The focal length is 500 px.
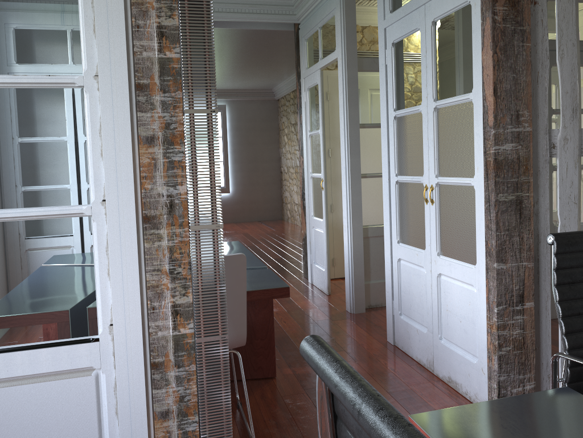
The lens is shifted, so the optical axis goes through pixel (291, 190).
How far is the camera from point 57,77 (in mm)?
1658

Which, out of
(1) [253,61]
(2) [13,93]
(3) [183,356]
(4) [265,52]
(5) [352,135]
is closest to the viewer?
(2) [13,93]

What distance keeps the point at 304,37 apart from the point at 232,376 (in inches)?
137

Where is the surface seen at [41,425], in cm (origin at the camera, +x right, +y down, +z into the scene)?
(-84, 79, 169)

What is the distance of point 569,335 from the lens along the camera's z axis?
1.64 metres

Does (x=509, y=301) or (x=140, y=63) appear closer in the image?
(x=140, y=63)

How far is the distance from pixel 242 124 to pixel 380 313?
7.91 metres

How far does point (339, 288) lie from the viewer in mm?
5158

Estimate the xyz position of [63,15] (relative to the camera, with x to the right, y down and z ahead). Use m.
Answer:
(-0.75, -0.58, 1.66)

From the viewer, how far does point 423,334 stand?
10.2ft

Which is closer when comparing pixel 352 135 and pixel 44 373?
pixel 44 373

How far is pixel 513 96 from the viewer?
6.46 ft

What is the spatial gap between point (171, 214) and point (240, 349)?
1569mm

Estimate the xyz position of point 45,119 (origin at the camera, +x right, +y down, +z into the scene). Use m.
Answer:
(-0.81, -0.23, 1.66)

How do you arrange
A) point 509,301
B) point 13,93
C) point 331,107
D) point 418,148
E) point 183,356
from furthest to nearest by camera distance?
point 331,107, point 418,148, point 509,301, point 183,356, point 13,93

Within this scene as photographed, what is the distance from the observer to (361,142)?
4.36m

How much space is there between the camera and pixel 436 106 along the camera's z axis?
2.86 meters

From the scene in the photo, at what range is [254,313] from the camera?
3.03m

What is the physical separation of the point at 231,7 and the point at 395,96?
2.51 metres

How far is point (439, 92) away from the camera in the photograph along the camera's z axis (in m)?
2.84

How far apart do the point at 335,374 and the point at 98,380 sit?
4.48 feet

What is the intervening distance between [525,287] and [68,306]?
67.6 inches
